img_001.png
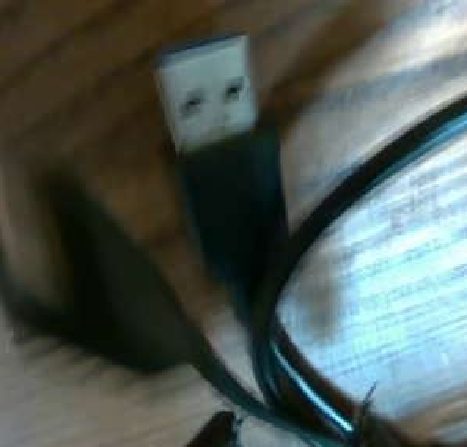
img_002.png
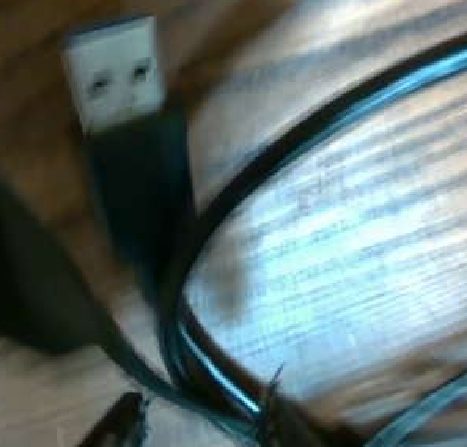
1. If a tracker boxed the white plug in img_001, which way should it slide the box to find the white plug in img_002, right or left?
Left.
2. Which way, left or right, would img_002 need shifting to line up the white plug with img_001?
Right.
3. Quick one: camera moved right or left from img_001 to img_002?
Right.
